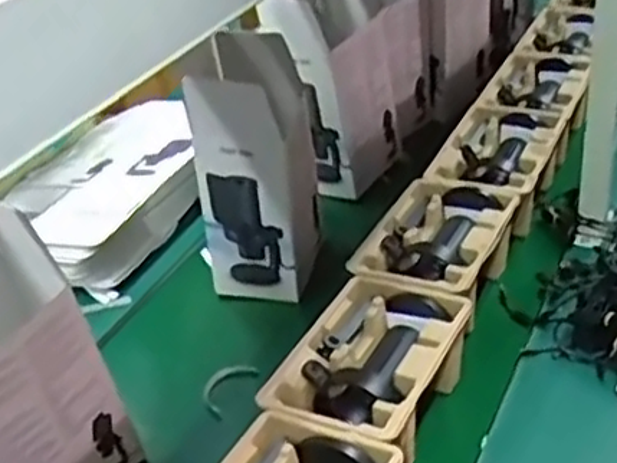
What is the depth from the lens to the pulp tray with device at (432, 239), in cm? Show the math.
Edge pixels: (365, 238), (505, 268)
True span across the view ≈ 17.8 cm
Span in pixels = √((505 − 365)² + (268 − 238)²) = 143 px
Focal length ≈ 840 px
Depth = focal length × true span ÷ span in pixels = 840 × 17.8 ÷ 143 = 104.6 cm
